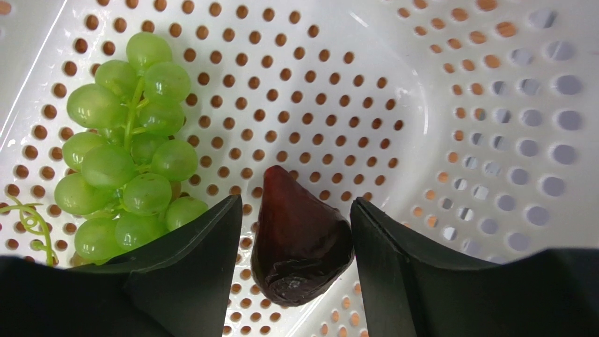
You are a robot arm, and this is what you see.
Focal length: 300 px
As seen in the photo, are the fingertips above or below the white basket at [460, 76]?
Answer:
The fingertips appear below the white basket at [460, 76] in the photo.
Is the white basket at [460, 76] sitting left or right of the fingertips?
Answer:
Pretty sure it's right.
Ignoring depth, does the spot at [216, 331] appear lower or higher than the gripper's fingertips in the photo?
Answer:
The spot at [216, 331] is lower in the photo.
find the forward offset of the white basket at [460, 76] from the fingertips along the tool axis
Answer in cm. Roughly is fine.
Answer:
3 cm from the fingertips.
